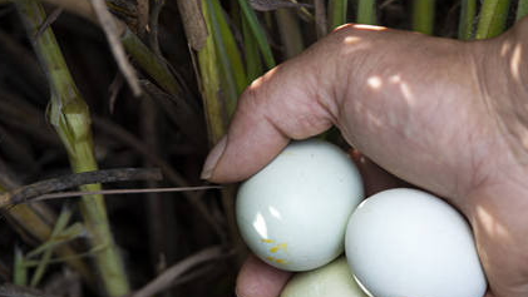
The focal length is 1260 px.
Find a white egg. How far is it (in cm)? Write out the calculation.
Location: (415, 251)
Edges: (354, 213), (483, 293)
Span in the image = √((483 − 354)² + (293 − 213)²) = 152 px
Real span ≈ 5.2 cm
Depth = focal length × real span ÷ span in the image = 1260 × 5.2 ÷ 152 = 43.1 cm
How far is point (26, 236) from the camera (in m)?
0.496
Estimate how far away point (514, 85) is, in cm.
42.5
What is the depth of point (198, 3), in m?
0.437
